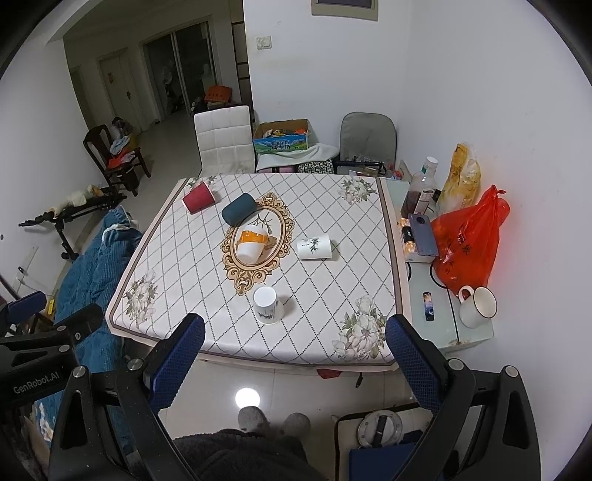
Q1. Who's farther from the camera here, the surface at (x=221, y=377) or the surface at (x=234, y=183)?
A1. The surface at (x=221, y=377)

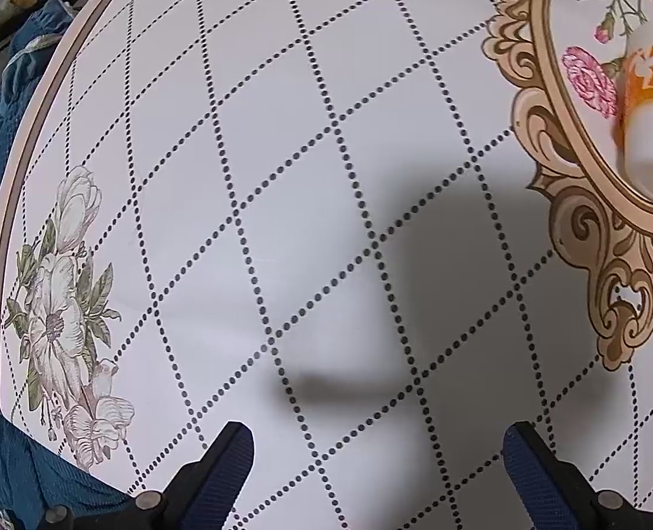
Q2. Who's farther from the camera here, the surface at (x=631, y=334) or the surface at (x=88, y=228)?
A2. The surface at (x=88, y=228)

